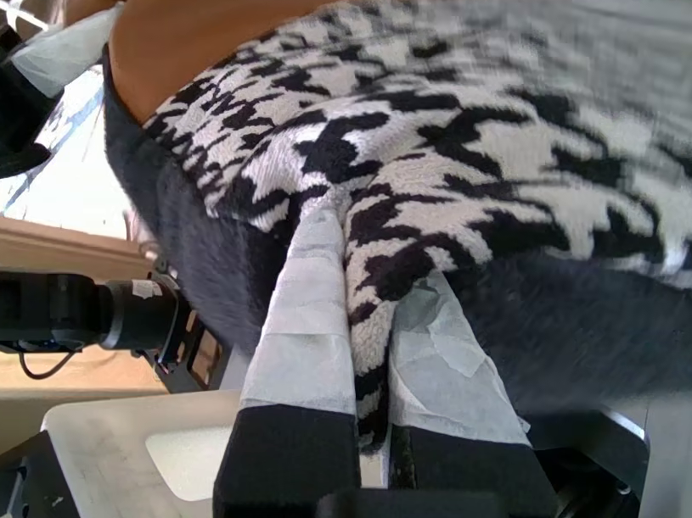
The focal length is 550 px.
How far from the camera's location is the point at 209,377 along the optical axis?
0.718m

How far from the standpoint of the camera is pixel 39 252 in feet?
5.109

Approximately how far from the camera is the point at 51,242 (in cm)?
159.2

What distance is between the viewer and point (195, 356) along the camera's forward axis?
2.380ft

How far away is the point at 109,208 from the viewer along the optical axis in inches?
88.83

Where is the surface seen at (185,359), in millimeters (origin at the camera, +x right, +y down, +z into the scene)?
(-222, 137, 734)

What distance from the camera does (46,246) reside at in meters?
1.571

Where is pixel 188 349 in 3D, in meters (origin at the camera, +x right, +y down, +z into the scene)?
(-0.216, 0.123, 0.730)

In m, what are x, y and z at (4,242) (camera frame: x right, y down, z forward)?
(-0.986, -0.049, 1.489)

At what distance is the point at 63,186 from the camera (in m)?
2.780

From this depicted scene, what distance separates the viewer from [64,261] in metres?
1.614

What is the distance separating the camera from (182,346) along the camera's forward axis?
73.5 cm
